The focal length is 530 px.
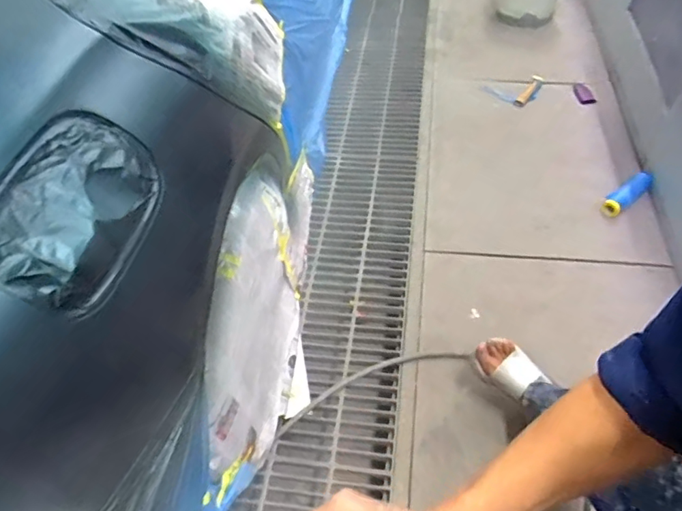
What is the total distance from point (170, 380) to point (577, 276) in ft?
4.110

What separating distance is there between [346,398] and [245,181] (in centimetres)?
67.3

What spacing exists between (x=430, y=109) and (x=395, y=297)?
87.3cm

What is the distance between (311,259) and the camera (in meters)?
1.672

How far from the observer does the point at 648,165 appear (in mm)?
1610

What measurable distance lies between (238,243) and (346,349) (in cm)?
63.2

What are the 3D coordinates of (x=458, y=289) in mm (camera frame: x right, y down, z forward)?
(346, 101, 1547)

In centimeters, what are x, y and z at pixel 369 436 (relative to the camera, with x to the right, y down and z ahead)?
(7.3, 45.2, 131.8)

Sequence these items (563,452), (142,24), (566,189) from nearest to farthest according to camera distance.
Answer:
1. (563,452)
2. (142,24)
3. (566,189)

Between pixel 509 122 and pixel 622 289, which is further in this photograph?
pixel 509 122

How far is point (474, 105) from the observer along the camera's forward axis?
6.786ft

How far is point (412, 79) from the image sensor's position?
2.178 m

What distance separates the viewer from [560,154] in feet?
6.129

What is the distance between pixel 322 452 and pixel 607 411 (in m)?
1.010

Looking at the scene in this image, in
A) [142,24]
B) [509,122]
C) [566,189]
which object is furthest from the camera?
[509,122]

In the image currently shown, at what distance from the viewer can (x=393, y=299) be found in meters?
1.561

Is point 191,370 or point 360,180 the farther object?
point 360,180

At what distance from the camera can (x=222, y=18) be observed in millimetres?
866

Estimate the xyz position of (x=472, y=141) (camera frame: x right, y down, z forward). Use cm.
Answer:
(48.5, -42.0, 193.6)

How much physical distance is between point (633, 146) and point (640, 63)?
1.041 feet

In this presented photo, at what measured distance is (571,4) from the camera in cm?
215.1

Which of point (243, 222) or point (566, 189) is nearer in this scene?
point (243, 222)

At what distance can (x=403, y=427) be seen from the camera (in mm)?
1321
